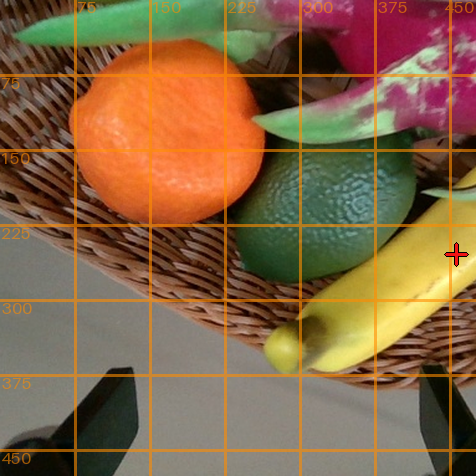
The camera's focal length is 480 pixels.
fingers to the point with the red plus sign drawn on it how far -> 3.4 inches
